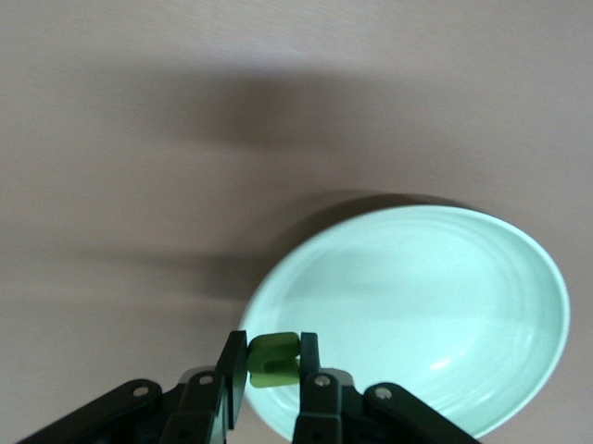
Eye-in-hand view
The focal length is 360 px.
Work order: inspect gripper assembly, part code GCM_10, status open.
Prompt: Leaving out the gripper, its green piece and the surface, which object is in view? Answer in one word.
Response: Dish

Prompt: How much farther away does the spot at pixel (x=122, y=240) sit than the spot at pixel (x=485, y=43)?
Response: 3.5 centimetres.

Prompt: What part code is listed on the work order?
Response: GCM_10

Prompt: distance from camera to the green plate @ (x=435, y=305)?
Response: 22.8 centimetres.

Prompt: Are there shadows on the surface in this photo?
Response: Yes, dark, soft-edged shadows fall across the surface.

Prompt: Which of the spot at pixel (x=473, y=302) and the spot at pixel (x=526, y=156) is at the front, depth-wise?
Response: The spot at pixel (x=526, y=156).

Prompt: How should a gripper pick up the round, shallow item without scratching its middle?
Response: Grasp it gently by the rim

